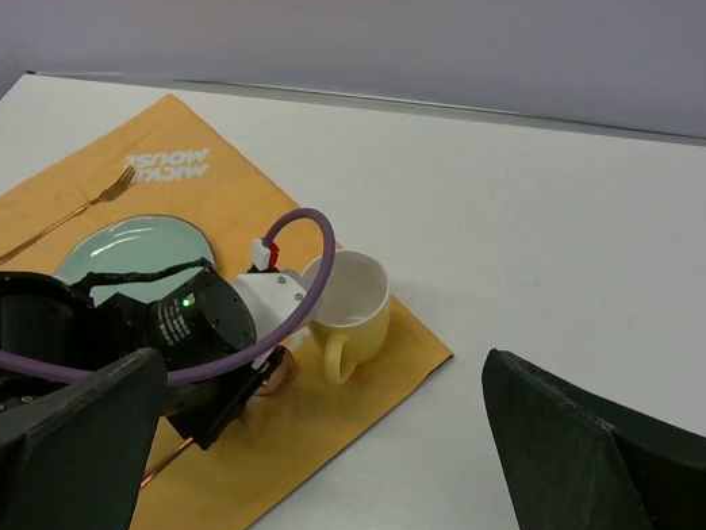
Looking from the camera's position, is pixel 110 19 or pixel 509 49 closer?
pixel 509 49

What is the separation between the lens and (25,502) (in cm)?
7.8

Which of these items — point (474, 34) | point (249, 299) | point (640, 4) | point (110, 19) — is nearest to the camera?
point (249, 299)

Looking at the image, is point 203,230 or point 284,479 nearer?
point 284,479

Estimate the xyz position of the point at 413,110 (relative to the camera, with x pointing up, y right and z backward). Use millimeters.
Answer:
(211, 81, -739)

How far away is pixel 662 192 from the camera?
24.12 inches

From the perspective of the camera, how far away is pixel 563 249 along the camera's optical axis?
581 mm

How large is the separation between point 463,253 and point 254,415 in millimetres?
278

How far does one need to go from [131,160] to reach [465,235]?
18.17 inches

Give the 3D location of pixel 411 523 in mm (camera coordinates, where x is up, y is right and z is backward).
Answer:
(-215, 49, -435)

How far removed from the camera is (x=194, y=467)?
18.61 inches

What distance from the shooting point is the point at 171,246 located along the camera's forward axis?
61.6 cm

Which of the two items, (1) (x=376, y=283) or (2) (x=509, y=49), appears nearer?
(1) (x=376, y=283)

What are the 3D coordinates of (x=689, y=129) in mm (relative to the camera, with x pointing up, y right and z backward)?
(166, 410, -677)

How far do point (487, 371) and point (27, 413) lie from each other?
0.110 metres

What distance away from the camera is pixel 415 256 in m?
0.591

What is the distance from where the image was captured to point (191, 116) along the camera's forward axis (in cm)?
76.4

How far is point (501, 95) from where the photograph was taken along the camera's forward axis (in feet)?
2.327

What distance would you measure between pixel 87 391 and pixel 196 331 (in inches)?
7.72

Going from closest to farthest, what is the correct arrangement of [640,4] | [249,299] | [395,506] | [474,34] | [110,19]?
[249,299], [395,506], [640,4], [474,34], [110,19]

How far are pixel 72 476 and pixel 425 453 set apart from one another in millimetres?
413

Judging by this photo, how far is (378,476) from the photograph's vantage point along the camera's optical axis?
1.507 feet

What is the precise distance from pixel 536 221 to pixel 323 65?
36.1cm
